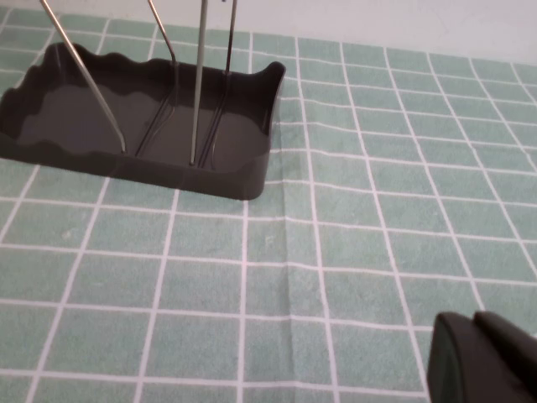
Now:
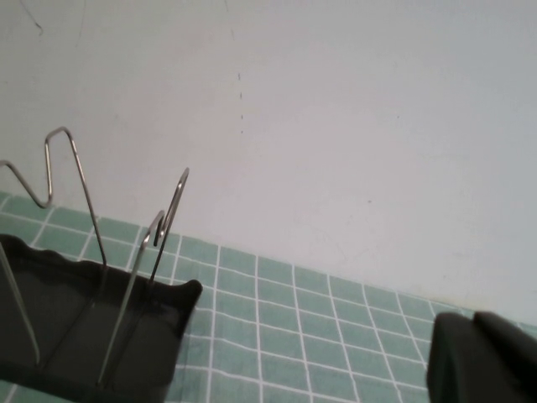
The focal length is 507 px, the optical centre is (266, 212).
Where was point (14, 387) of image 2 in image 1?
[107, 180]
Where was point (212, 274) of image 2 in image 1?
[293, 65]
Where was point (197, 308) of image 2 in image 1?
[282, 98]
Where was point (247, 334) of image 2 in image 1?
[342, 117]
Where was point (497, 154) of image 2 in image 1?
out of view
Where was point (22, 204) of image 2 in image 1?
[76, 19]
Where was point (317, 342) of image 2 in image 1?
[424, 117]
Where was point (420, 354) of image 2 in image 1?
out of view
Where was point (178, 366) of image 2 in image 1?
[273, 151]
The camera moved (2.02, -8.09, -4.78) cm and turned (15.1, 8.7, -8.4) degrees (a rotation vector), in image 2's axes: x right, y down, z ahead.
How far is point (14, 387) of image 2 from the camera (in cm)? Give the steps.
Match in image 1: (107, 180)
Lens distortion: small
Without the rotation = (107, 180) rotated by (-15.1, -8.7, 8.4) degrees = (12, 286)
Shift in y = 286 - 387 = -101 px
Pixels from centre = 286 - 212 = 74 px
Depth = (focal length * move down - pixels from centre * move ahead) / shift = (507 * (-8.09) - 74 * (-4.78)) / (-101) = (-4101.63 - (-353.72)) / (-101) = -3747.91 / (-101) = 37.1 cm
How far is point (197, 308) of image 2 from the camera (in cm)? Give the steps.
Match in image 1: (282, 98)
Lens distortion: small
Without the rotation = (282, 98) rotated by (-15.1, -8.7, 8.4) degrees = (212, 231)
Shift in y = 231 - 308 = -77 px
Pixels from centre = 231 - 212 = 19 px
Depth = (focal length * move down - pixels from centre * move ahead) / shift = (507 * (-8.09) - 19 * (-4.78)) / (-77) = (-4101.63 - (-90.82)) / (-77) = -4010.81 / (-77) = 52.1 cm
